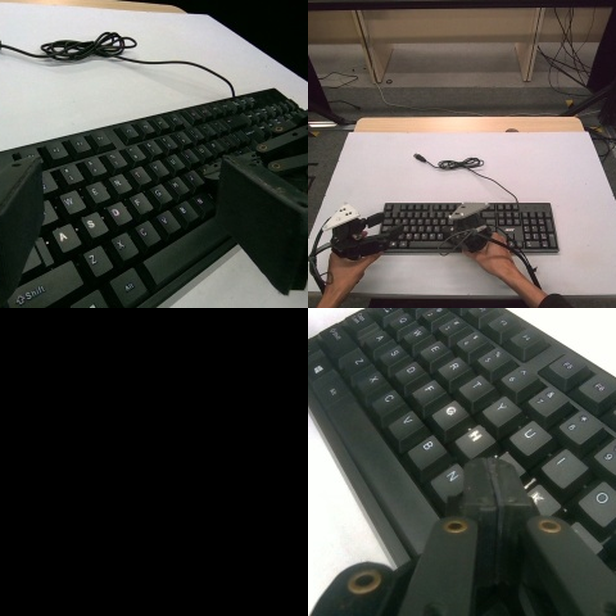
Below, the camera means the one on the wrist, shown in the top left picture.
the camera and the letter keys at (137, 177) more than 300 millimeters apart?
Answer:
no
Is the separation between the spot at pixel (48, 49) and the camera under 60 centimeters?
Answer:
yes
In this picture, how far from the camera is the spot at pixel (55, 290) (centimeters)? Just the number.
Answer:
12.9
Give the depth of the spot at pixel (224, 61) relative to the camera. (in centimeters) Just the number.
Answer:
49.1
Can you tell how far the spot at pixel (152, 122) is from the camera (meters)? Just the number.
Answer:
0.251
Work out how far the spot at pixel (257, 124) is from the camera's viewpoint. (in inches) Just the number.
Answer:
13.1
